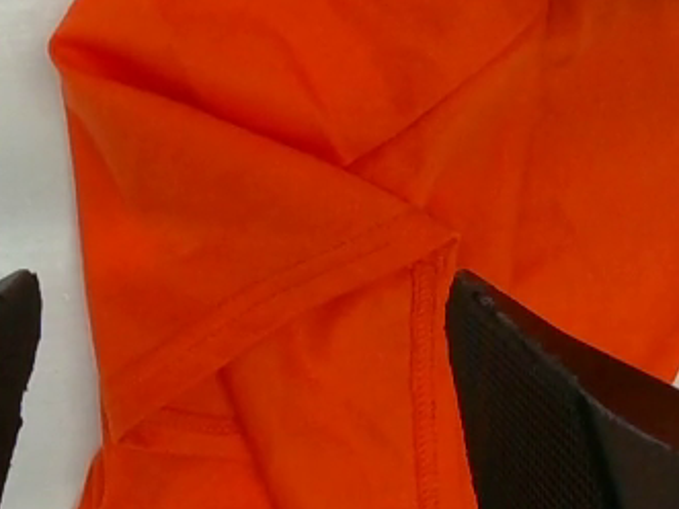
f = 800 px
Measured along the approach axis, the fingertips are short of the orange cloth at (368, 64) by 119 millimetres.
The left/right gap between the gripper fingers and the orange cloth measures 38 millimetres to the right.
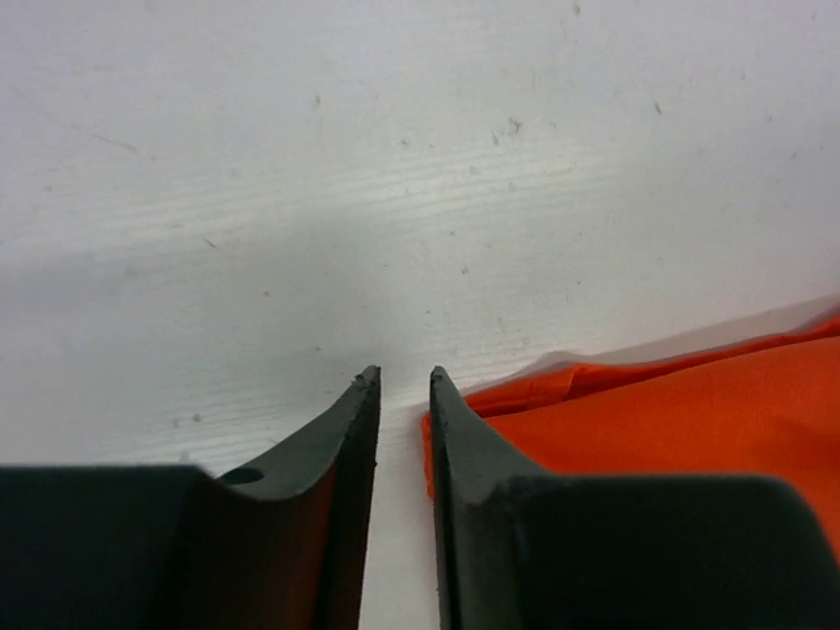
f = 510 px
Measured along the approach axis, the fingertips are short of the orange cloth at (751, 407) by 22 millimetres.
The left/right gap between the gripper fingers and the orange cloth measures 131 millimetres to the right.
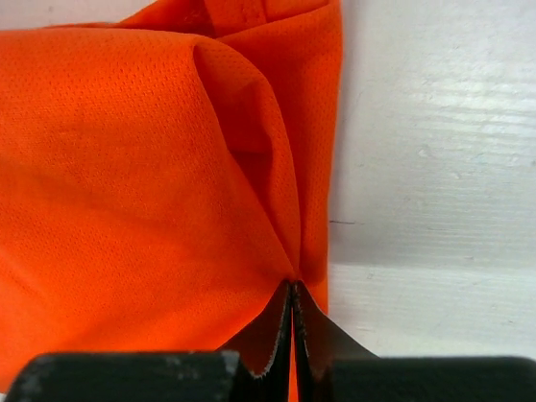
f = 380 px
Measured along the approach axis, the fingertips are short of the orange cloth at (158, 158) by 15 millimetres.
The left/right gap between the gripper fingers and the orange cloth measures 43 millimetres to the left.
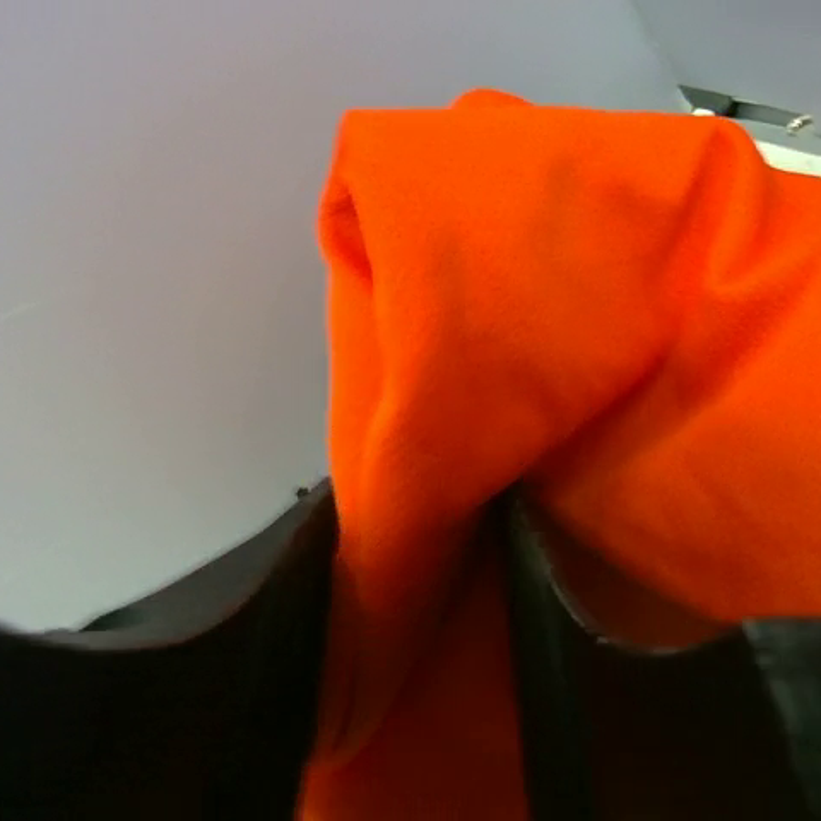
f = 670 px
Measured along the approach axis, the fingertips are short of the orange cloth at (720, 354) by 9 millimetres.
The left/right gap between the gripper fingers and the orange cloth measures 58 millimetres to the right.
